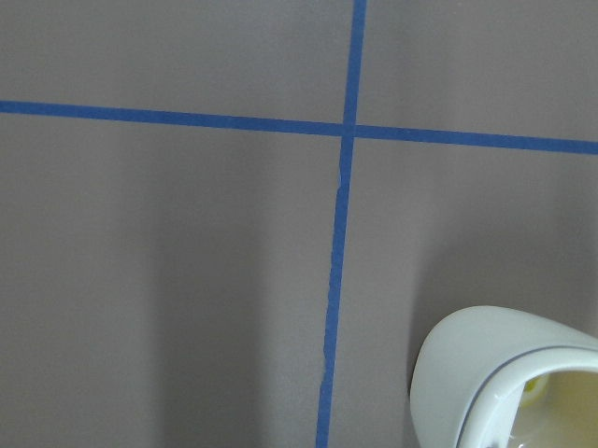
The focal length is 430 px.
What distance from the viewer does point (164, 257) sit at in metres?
0.353

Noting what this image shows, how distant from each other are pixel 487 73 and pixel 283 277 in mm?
228

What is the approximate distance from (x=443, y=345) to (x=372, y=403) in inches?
3.61

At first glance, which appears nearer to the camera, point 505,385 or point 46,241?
point 505,385

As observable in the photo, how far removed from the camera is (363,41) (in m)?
0.339

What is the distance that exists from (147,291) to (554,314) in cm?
32.9

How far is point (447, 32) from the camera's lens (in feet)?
1.106

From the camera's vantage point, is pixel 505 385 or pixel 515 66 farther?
pixel 515 66

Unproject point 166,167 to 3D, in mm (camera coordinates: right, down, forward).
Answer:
(-108, -45, 349)

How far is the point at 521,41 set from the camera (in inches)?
13.21

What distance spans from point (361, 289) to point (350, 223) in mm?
54

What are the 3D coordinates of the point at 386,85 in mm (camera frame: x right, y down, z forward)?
(68, -108, 340)

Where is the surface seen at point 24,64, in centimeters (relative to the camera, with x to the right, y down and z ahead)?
(-22.4, -12.8, 34.9)

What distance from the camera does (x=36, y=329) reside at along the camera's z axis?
1.178 feet

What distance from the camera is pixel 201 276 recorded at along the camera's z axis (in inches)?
13.87

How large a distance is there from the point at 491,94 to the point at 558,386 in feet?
0.768

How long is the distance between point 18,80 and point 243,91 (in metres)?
0.185

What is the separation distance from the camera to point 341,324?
350mm

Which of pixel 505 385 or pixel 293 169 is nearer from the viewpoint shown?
pixel 505 385

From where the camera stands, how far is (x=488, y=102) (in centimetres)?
33.9

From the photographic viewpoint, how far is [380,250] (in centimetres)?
34.6
